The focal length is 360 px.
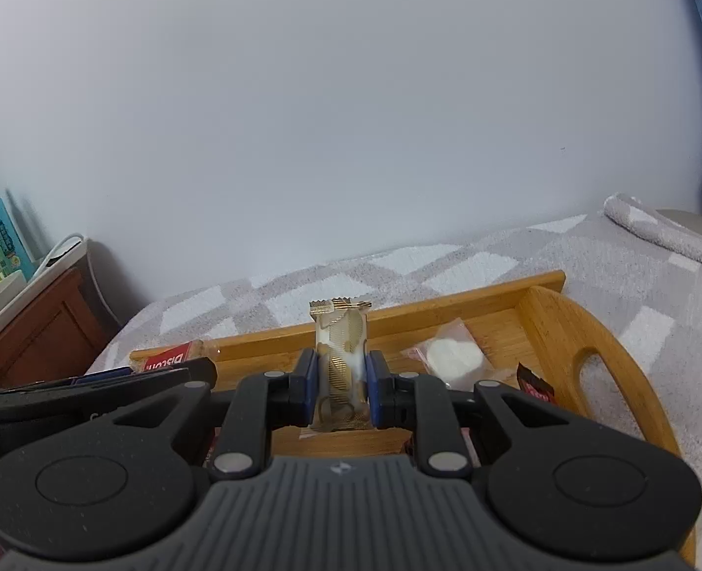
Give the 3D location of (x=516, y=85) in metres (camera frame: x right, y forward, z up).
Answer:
(0.187, 0.336, 0.220)

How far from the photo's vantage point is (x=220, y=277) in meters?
0.512

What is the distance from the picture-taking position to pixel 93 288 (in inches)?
21.07

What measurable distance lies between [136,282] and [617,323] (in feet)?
2.090

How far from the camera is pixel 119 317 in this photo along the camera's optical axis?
583mm

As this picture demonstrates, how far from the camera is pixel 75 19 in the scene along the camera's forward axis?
301 mm

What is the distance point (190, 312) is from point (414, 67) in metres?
0.391

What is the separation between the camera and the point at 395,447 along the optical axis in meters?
0.183

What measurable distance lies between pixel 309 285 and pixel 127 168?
31.4 centimetres

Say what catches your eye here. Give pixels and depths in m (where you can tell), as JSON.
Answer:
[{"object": "cream-and-gold bar", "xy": [342, 354], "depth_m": 0.144}, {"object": "clear-wrapped white sweet", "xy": [453, 354]}, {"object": "dark-and-red wrapper", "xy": [536, 388]}]

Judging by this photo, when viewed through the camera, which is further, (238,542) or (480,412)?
(480,412)

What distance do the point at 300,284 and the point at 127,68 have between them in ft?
1.210

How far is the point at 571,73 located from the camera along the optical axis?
316 mm

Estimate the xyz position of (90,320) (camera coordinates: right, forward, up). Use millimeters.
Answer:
(-395, 457, -59)

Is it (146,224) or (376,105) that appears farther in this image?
(146,224)

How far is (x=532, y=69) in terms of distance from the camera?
0.323m

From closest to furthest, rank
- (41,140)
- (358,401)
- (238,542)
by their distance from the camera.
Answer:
(238,542) < (358,401) < (41,140)

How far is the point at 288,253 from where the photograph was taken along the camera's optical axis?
0.480m
